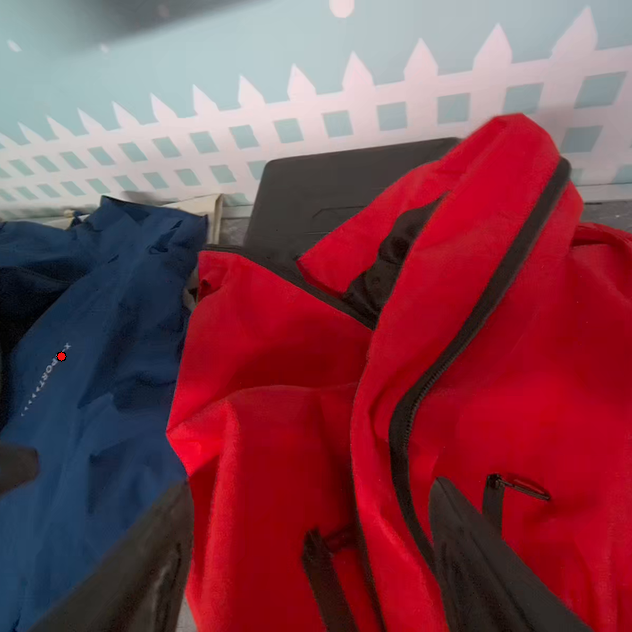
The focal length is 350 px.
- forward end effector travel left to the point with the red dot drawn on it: 27.8 cm
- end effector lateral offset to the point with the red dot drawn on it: left by 29.4 cm
